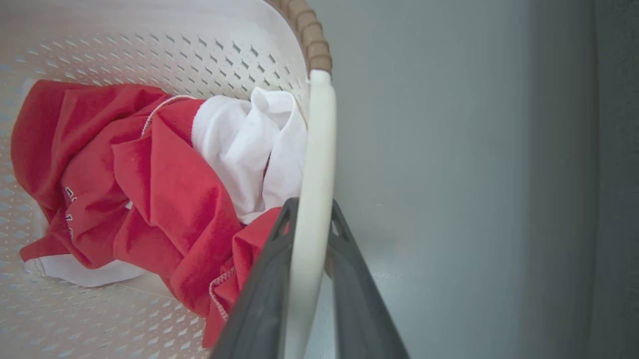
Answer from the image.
1. If I'm looking through this camera, how far away is the point at (130, 82)?
1. 31.0 cm
2. 20.4 cm
3. 47.0 cm
2
2. Depth to the point at (77, 60), please.
1. 10.1 cm
2. 18.4 cm
2
3. Which object has the greater depth, the point at (165, 210) or the point at (124, 73)?
1. the point at (165, 210)
2. the point at (124, 73)
2
4. Depth-wise, the point at (205, 214) or the point at (106, 89): which comes first?
1. the point at (205, 214)
2. the point at (106, 89)
1
5. Distance of the point at (591, 222) from the lens?
1. 9.9 cm
2. 17.9 cm
2
